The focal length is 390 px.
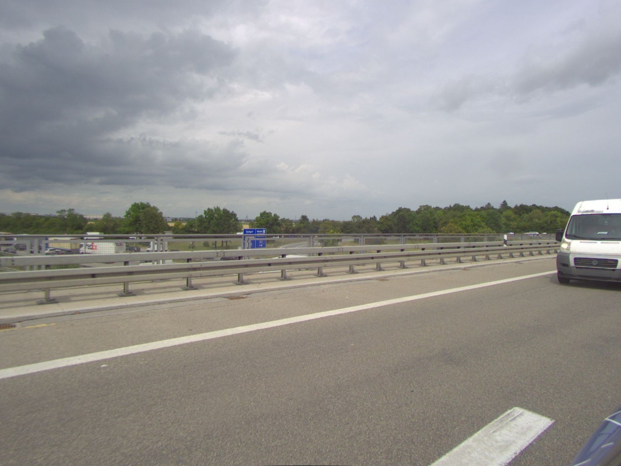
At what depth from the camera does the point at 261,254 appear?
9.83 m

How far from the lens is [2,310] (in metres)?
6.26

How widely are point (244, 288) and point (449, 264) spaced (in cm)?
947

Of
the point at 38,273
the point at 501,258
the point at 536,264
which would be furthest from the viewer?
the point at 501,258

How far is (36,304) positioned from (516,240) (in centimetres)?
2036

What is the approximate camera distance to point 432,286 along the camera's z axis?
10010mm

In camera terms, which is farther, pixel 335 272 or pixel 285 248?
pixel 335 272

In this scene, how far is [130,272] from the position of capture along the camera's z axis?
7650 mm

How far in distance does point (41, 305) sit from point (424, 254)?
11610 mm

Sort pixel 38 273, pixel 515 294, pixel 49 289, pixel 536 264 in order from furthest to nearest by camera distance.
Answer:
pixel 536 264 → pixel 515 294 → pixel 49 289 → pixel 38 273

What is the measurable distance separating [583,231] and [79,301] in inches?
540

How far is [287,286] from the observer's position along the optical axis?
946 cm

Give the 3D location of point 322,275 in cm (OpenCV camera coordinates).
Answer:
(34, 118, 1114)

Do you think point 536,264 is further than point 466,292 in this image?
Yes

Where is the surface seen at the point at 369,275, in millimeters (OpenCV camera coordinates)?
(1769, 1229, 11564)

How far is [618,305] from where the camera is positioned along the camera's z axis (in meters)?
7.66

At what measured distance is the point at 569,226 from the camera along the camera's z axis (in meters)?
11.3

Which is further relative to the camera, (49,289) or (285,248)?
(285,248)

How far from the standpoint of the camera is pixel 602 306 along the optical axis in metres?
7.50

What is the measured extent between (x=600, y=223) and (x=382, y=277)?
6.85 meters

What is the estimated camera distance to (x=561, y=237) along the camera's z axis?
11668 millimetres

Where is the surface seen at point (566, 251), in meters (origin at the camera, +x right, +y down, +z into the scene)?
(7.10, 0.51, 10.77)

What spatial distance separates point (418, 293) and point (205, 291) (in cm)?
481
